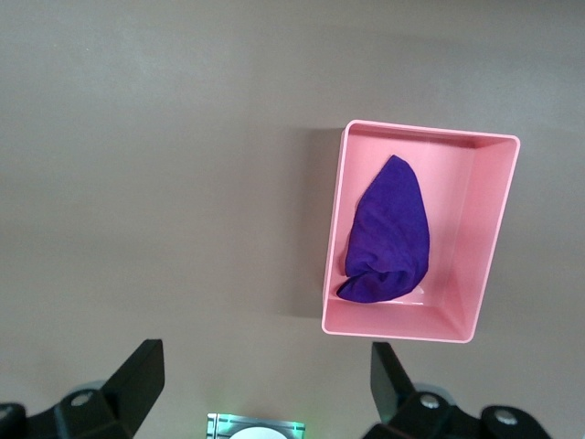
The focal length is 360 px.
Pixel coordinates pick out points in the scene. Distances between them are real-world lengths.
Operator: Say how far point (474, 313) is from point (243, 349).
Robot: It's about 0.408 m.
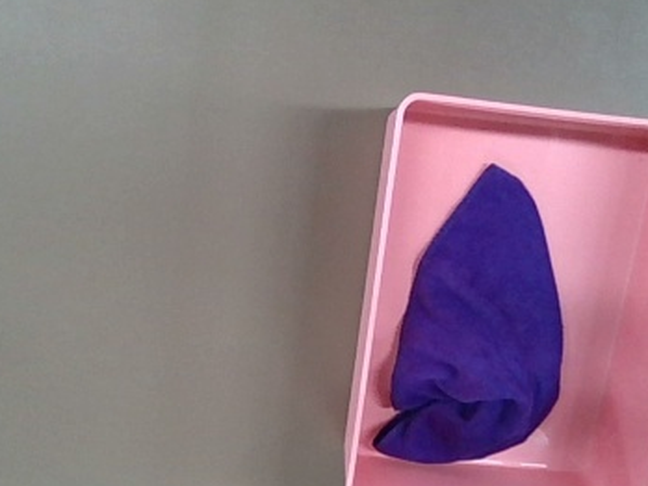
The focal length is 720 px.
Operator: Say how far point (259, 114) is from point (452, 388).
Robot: It's about 0.272 m.
